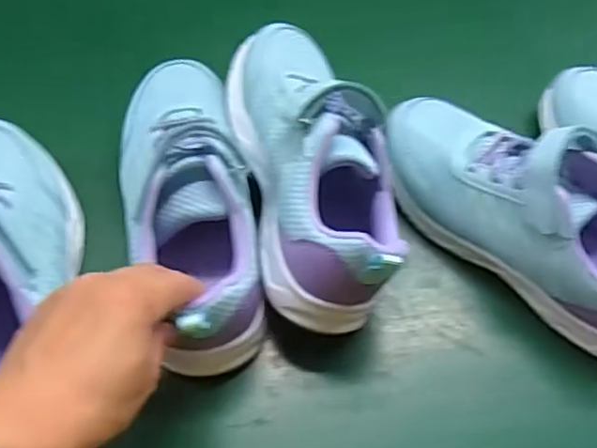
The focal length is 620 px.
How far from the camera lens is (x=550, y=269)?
15.08 inches

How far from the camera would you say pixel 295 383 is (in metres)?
0.395

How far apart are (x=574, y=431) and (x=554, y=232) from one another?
0.428 feet

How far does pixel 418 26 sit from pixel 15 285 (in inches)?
34.34

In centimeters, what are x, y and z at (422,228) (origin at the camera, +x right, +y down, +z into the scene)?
(9.1, 0.3, 44.9)

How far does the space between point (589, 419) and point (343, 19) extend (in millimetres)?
823

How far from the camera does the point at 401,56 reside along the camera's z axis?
107.0 cm

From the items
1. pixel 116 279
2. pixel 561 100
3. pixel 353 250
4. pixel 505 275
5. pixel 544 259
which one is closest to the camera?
pixel 116 279

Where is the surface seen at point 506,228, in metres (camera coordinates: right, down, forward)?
(0.137, 0.003, 0.401)

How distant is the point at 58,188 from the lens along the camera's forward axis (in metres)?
0.437

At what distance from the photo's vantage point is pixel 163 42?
102.4 cm

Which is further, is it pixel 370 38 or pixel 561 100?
pixel 370 38

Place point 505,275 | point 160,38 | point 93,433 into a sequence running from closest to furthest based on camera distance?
1. point 93,433
2. point 505,275
3. point 160,38

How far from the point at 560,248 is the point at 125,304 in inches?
10.20

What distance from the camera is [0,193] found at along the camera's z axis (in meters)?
0.387

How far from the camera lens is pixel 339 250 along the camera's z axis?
0.347m

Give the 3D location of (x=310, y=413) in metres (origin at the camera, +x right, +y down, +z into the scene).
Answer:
(0.007, 0.120, 0.387)

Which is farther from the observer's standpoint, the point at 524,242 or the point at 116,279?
the point at 524,242

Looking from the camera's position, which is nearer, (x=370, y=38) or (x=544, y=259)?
(x=544, y=259)

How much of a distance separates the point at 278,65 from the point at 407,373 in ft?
0.747

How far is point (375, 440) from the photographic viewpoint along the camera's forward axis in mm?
384

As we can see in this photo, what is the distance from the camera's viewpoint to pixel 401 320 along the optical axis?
1.362 feet

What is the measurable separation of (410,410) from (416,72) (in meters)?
0.797
